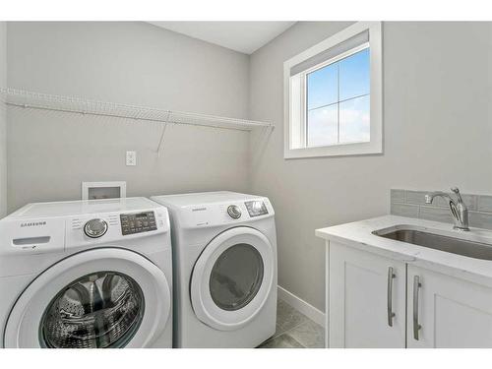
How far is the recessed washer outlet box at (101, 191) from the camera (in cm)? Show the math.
Edges: (81, 191), (126, 189)
Physical span ≈ 34.2 cm
Span in the image = √((126 − 81)² + (191 − 189)²) = 45 px
Focal length ≈ 240 px
Depth = focal length × physical span / span in the image = 240 × 34.2 / 45 = 182.4 cm
